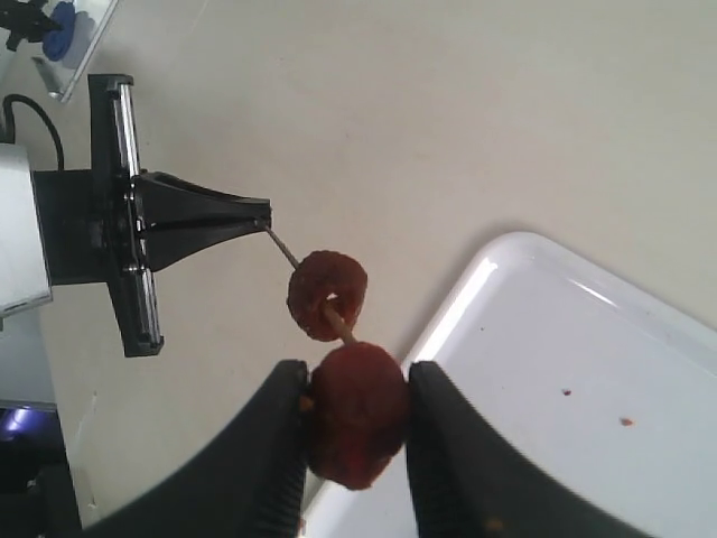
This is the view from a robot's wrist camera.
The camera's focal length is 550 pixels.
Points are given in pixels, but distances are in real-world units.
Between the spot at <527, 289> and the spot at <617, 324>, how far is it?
~5.2 centimeters

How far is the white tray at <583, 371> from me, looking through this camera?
~27.6 centimeters

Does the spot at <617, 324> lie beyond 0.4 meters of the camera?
nope

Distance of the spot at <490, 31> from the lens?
~39.8 centimeters

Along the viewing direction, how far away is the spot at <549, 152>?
~33.2 centimeters

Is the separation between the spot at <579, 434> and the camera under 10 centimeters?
nope

